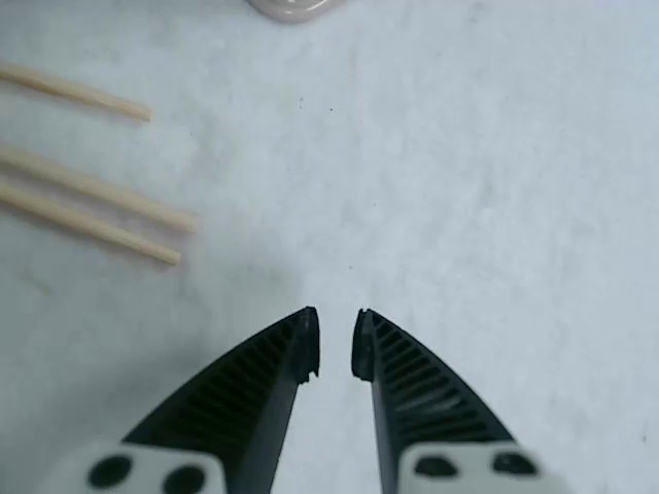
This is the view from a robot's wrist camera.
> I want to know how far the surface at column 479, row 428 is from the camera. Use a full sentence.
The depth of the surface at column 479, row 428 is 8.8 centimeters.
> From the camera's viewpoint, is the surface at column 314, row 36 closer in than the surface at column 44, row 179?
nope
> How far apart, point to point, are the surface at column 44, row 179 and the surface at column 151, row 242? Use a full sentence.
The distance separating the surface at column 44, row 179 and the surface at column 151, row 242 is roughly 3.3 centimeters.
> Please report the distance between the lens and the surface at column 615, row 389. Use a full sentence.
Relative to the camera, the surface at column 615, row 389 sits at a depth of 18.0 centimeters.
> I need the actual distance from the surface at column 615, row 389 to the surface at column 188, row 27, not the on-screen one. Use a full sentence.
distance from the surface at column 615, row 389 to the surface at column 188, row 27 is roughly 20.2 centimeters
